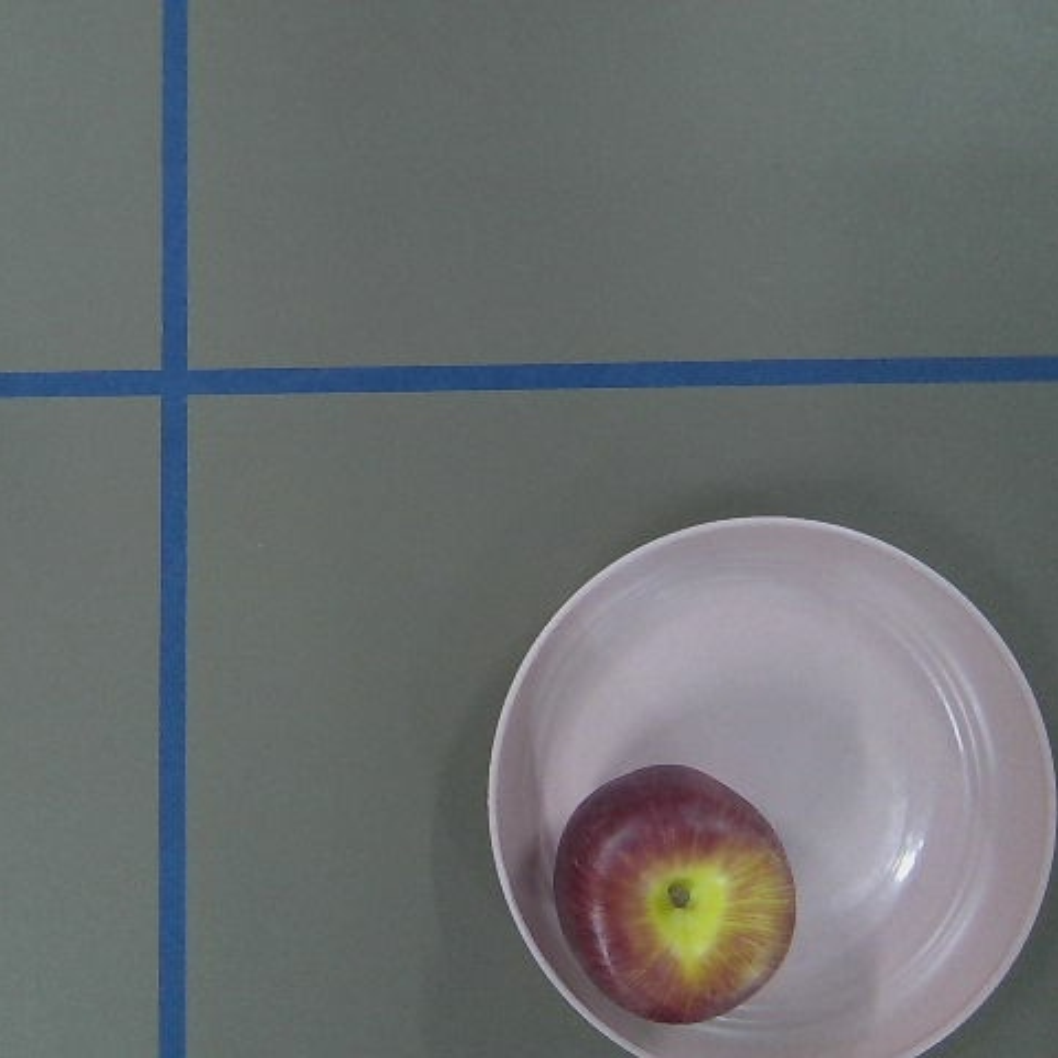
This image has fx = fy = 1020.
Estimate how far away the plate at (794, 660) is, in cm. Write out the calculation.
Physical size ~ 20.0 cm
Edge pixels: (490, 787), (1054, 787)
Apparent size = 1054 - 490 = 564 px
Distance from the camera = focal length * physical size / apparent size = 1020 * 20.0 / 564 = 36.2 cm
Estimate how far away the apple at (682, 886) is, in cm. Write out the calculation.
Physical size ~ 7.4 cm
Edge pixels: (575, 958), (770, 828)
Apparent size = sqrt((770 - 575)**2 + (958 - 828)**2) = 234 px
Distance from the camera = focal length * physical size / apparent size = 1020 * 7.4 / 234 = 32.3 cm
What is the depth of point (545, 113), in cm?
40.4
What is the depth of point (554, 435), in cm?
39.6
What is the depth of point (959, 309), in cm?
39.6
